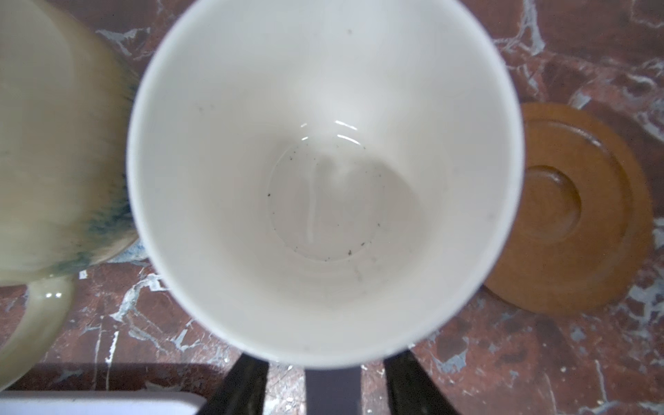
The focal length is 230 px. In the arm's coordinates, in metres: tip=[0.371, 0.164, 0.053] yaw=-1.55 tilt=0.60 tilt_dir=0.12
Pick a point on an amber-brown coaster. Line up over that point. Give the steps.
Amber-brown coaster: at (579, 242)
Spot straight below the gripper: (325, 311)
Error right in the image ≈ 0.140 m
Error up in the image ≈ 0.036 m
Image right, in the arm's axes = (cos(yaw), sin(yaw)) = (cos(-1.55), sin(-1.55)) = (0.021, -1.000)
Image up, in the arm's axes = (-sin(yaw), cos(yaw)) = (1.000, 0.021)
Move = error right × image right + error up × image up = 0.140 × (0.021, -1.000) + 0.036 × (1.000, 0.021) = (0.039, -0.139) m
Goal = tip + move = (0.371, 0.164) + (0.039, -0.139) = (0.410, 0.025) m
Distance to move = √(0.039² + (-0.139)²) = 0.144 m
Lined up to begin with (within 0.02 m)? 0.144 ≥ 0.02, so no
